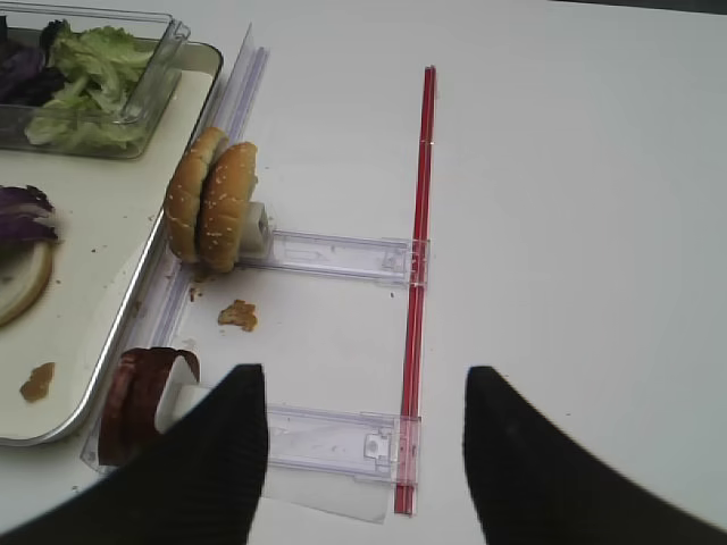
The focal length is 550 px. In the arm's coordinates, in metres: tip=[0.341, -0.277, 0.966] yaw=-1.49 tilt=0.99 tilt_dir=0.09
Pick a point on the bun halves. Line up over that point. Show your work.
Bun halves: at (212, 203)
Going straight down, the gripper lands at: (364, 535)
Error right in the picture ≈ -0.090 m
Error up in the picture ≈ 0.164 m
Picture right, in the arm's axes = (cos(yaw), sin(yaw)) = (cos(-1.49), sin(-1.49)) = (0.081, -0.997)
Picture up, in the arm's axes = (-sin(yaw), cos(yaw)) = (0.997, 0.081)
Move = error right × picture right + error up × picture up = -0.090 × (0.081, -0.997) + 0.164 × (0.997, 0.081) = (0.156, 0.103) m
Goal = tip + move = (0.341, -0.277) + (0.156, 0.103) = (0.497, -0.174) m
Length of the move = √(0.156² + 0.103²) = 0.187 m
Lined up before the move (within 0.02 m)? 0.187 ≥ 0.02, so no
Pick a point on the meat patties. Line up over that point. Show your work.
Meat patties: at (136, 403)
Going straight down, the gripper lands at: (364, 535)
Error right in the picture ≈ -0.116 m
Error up in the picture ≈ 0.052 m
Picture right, in the arm's axes = (cos(yaw), sin(yaw)) = (cos(-1.49), sin(-1.49)) = (0.081, -0.997)
Picture up, in the arm's axes = (-sin(yaw), cos(yaw)) = (0.997, 0.081)
Move = error right × picture right + error up × picture up = -0.116 × (0.081, -0.997) + 0.052 × (0.997, 0.081) = (0.042, 0.120) m
Goal = tip + move = (0.341, -0.277) + (0.042, 0.120) = (0.383, -0.157) m
Length of the move = √(0.042² + 0.120²) = 0.127 m
Lined up before the move (within 0.02 m)? 0.127 ≥ 0.02, so no
